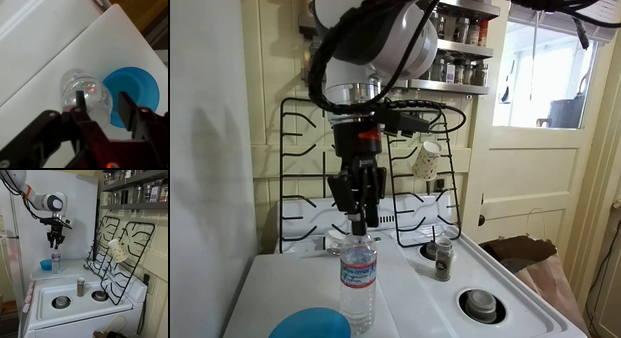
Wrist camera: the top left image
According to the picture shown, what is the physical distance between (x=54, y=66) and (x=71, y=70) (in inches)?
1.43

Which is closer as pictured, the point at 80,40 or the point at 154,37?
the point at 80,40

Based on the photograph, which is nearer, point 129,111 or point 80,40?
point 129,111

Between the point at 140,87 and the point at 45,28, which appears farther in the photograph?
the point at 140,87

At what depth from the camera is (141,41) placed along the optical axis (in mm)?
368

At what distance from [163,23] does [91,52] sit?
1.240 meters

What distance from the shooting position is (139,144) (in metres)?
0.097

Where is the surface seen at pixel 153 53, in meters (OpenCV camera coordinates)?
(0.146, -0.065, 0.377)

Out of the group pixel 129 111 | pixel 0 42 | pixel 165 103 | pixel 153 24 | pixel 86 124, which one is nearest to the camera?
pixel 86 124

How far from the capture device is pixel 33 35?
339mm

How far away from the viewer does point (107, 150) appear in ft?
0.258

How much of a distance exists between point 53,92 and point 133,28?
0.696 feet

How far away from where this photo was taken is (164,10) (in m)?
1.362

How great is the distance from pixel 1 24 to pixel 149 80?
0.320 meters

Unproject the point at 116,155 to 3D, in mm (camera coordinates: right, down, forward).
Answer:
(14, 32, 77)

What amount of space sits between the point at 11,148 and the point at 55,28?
29.9 centimetres

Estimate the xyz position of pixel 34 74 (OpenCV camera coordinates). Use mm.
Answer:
(-104, -20, 352)

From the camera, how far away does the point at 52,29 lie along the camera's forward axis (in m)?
0.344

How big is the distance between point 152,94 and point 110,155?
30.8cm

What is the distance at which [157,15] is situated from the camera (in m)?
1.359

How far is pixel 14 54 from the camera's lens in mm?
339

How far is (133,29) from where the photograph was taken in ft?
1.185

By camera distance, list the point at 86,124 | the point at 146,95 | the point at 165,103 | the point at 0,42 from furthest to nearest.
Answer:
the point at 165,103 → the point at 146,95 → the point at 0,42 → the point at 86,124
